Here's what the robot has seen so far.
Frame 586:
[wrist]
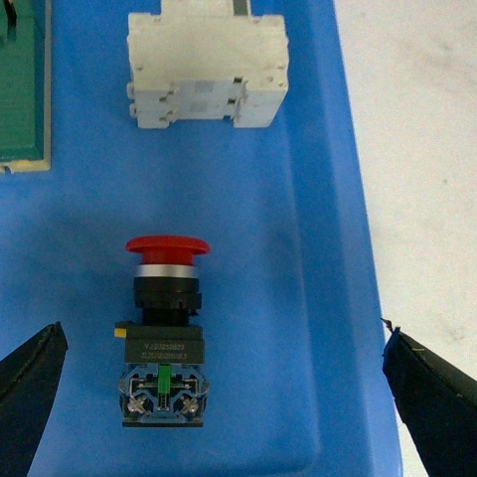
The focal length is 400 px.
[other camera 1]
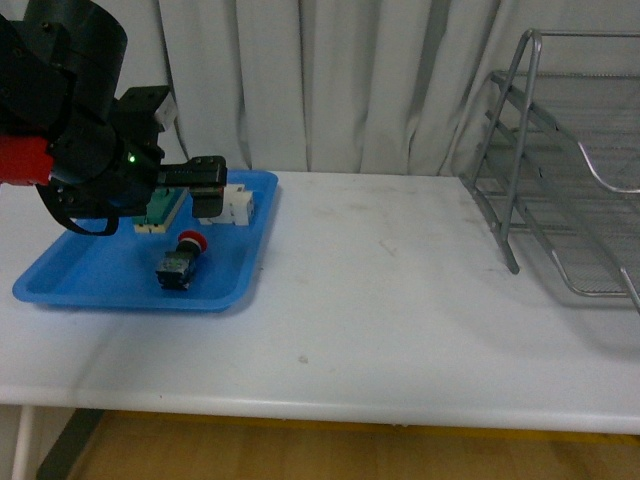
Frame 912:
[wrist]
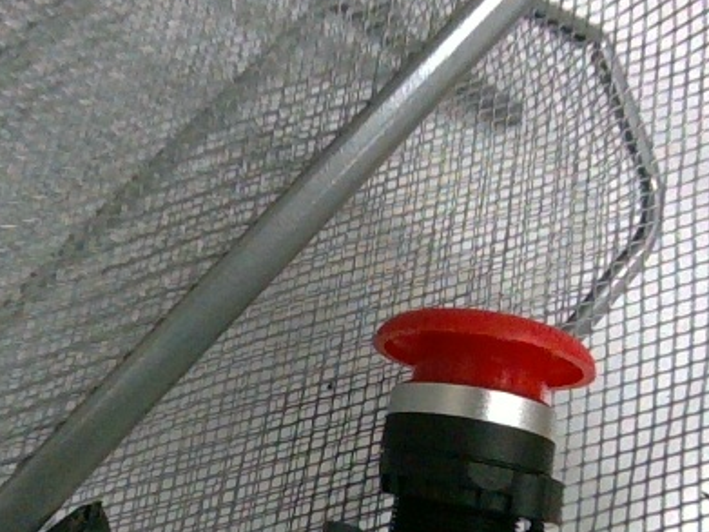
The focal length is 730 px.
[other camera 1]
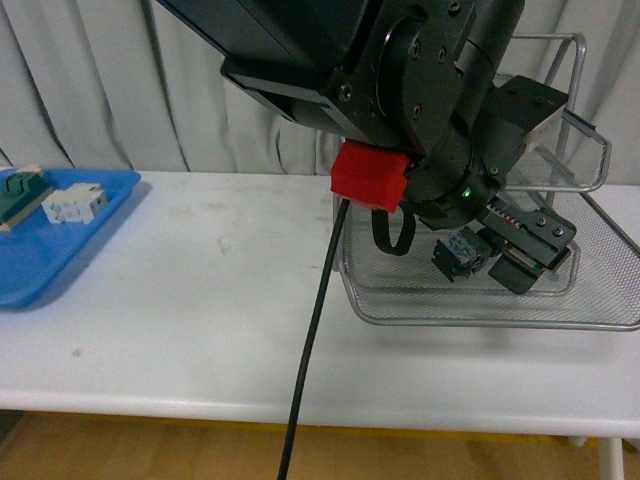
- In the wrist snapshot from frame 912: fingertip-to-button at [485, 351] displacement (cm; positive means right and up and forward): (1.4, 1.5, 1.8)
